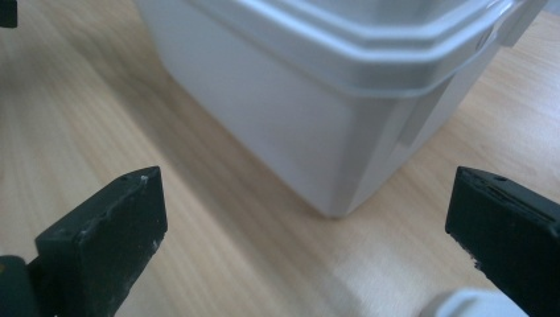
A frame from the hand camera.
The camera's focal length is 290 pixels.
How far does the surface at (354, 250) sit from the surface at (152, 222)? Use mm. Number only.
125

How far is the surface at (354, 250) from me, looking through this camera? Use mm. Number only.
169

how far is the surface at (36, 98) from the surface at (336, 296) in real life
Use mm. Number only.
310

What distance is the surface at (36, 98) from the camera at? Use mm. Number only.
266

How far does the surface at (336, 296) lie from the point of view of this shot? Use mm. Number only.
156

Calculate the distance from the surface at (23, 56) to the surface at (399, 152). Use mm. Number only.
384

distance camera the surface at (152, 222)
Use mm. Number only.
80

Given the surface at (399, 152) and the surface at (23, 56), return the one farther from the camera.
surface at (23, 56)

